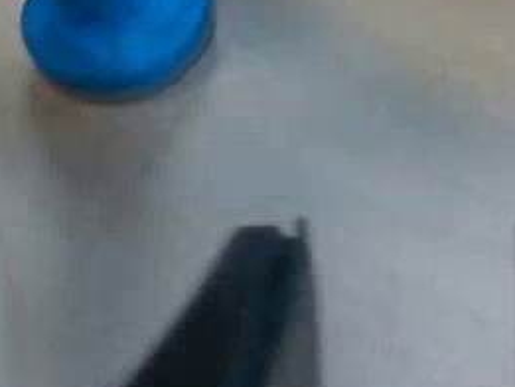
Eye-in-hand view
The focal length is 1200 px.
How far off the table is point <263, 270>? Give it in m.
0.166
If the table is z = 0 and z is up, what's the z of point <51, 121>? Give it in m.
0.000
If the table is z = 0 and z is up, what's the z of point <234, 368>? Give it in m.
0.177
